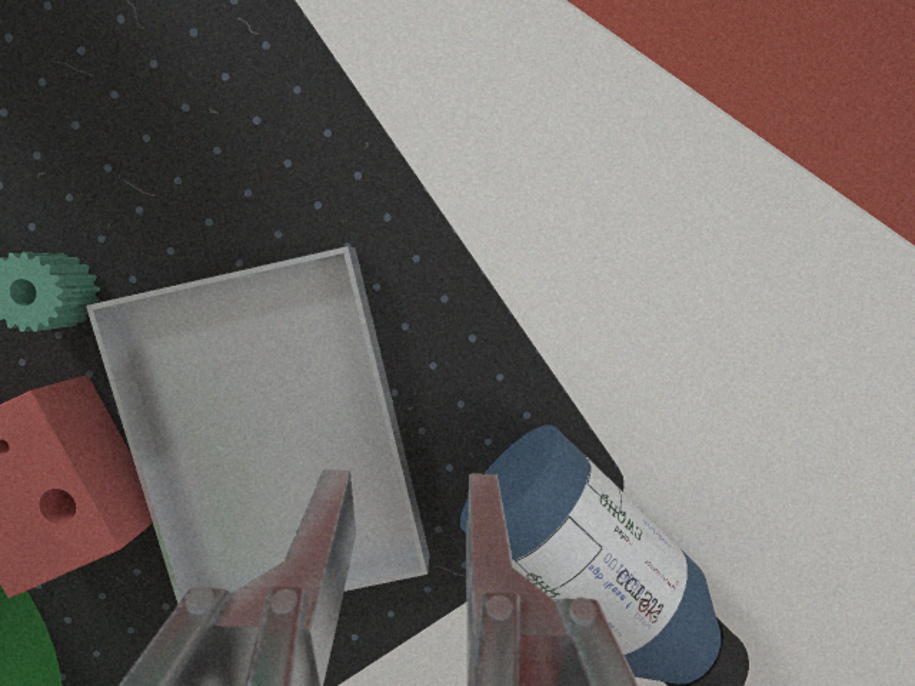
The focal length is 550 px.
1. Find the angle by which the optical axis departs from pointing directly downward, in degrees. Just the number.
7
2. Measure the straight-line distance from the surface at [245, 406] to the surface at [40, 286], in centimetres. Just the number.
8
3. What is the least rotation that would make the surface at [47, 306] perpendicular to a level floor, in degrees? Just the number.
89
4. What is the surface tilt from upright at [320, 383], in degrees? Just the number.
90
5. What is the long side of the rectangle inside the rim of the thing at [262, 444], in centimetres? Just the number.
12
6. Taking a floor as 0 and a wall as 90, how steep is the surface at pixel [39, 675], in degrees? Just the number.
86
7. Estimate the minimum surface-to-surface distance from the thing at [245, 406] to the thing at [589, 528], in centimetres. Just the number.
2
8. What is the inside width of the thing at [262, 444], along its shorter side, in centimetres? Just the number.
9
